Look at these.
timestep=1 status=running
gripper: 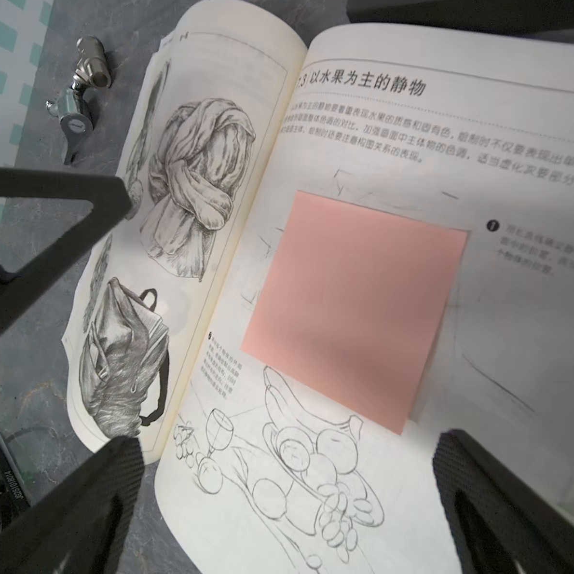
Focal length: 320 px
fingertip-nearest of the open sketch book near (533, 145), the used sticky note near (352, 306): The used sticky note.
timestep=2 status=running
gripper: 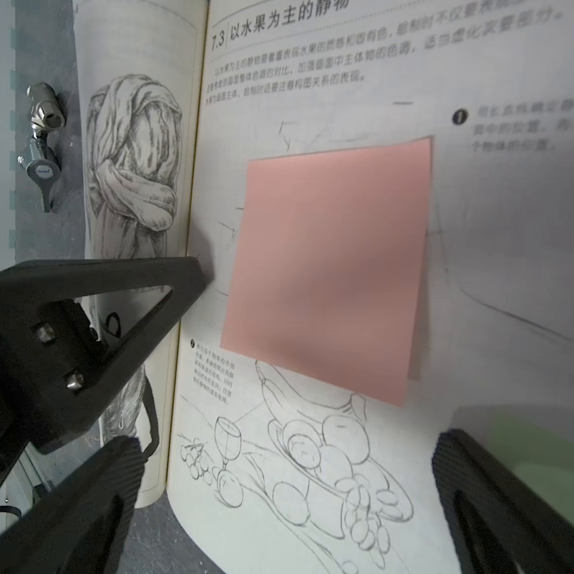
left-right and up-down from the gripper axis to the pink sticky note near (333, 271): 1.6cm right; 3.6cm up.
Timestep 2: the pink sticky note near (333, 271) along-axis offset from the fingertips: 4.6cm.
